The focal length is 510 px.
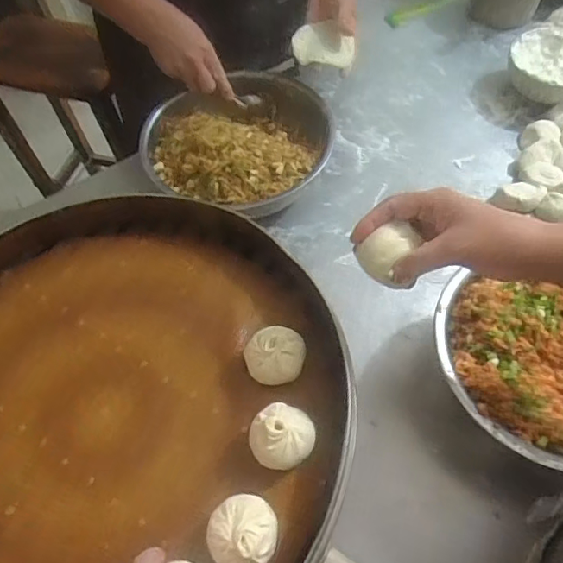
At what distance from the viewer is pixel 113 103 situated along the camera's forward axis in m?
0.99

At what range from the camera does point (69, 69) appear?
3.490 ft

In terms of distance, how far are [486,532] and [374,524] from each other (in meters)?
0.11

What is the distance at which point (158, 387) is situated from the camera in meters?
0.53

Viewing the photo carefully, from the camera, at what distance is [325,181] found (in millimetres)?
743

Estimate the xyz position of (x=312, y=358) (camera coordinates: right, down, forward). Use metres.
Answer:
(0.030, 0.077, 0.505)

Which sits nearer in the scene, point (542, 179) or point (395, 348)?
point (395, 348)

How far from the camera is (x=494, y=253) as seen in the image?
0.39 m

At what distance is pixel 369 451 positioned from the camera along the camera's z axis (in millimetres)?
542

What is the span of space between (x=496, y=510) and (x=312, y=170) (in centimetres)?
44.7

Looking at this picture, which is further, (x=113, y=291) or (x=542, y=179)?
(x=542, y=179)

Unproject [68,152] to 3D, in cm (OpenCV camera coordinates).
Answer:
(-64.6, -39.2, 154.3)

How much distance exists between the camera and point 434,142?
776mm

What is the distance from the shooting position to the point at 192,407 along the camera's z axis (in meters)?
0.51

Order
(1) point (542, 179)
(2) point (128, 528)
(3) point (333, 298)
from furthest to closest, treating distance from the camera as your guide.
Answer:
(1) point (542, 179) → (3) point (333, 298) → (2) point (128, 528)

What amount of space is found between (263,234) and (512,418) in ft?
1.00

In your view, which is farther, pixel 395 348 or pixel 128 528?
pixel 395 348

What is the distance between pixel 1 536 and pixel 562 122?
0.87 meters

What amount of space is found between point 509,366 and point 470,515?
0.502 feet

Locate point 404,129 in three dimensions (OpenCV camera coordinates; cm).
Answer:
(19.2, -23.8, 79.4)

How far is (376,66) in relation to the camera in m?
0.85

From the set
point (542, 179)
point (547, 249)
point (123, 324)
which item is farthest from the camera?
point (542, 179)

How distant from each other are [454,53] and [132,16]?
526 millimetres
